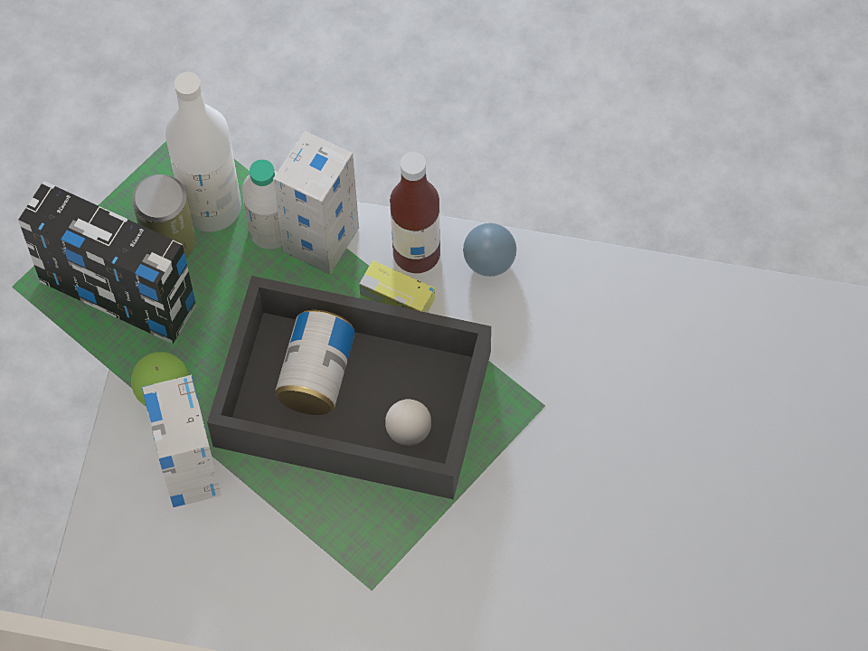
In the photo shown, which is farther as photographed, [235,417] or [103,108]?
[103,108]

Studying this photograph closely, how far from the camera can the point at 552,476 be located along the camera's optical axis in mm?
2987

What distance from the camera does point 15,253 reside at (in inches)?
159.03

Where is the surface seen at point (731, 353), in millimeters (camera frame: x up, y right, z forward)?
(-34, 367, 3054)

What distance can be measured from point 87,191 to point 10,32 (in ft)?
1.125

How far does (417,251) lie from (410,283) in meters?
0.041

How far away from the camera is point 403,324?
301.2 cm

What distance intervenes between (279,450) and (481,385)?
0.261 metres

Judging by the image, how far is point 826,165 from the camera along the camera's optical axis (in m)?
4.090

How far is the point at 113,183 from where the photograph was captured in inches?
161.14

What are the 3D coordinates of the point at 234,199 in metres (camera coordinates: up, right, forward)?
(0.158, -0.249, 3.099)

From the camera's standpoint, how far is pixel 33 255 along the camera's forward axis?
3.034 metres

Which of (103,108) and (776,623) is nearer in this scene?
(776,623)

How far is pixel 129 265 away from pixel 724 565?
78.8 centimetres

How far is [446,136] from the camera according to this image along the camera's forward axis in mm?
4123

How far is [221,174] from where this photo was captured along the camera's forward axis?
9.902 ft

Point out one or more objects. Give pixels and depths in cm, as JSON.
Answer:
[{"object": "box", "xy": [108, 261], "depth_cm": 292.8}]
